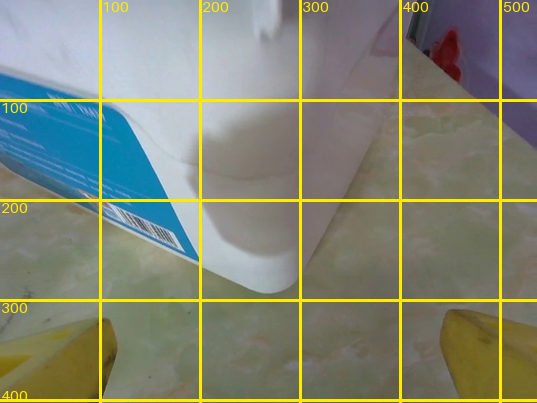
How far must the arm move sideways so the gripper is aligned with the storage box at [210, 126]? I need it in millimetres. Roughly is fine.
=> Taken left-right from the claw, the storage box at [210, 126] is located 17 mm left.
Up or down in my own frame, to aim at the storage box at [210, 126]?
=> In the camera picture, the jaws need to travel toward the storage box at [210, 126] by going up.
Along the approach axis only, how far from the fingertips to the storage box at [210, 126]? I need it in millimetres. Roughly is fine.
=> The forward distance from the fingertips along the gripper's axis to the storage box at [210, 126] is 13 mm.
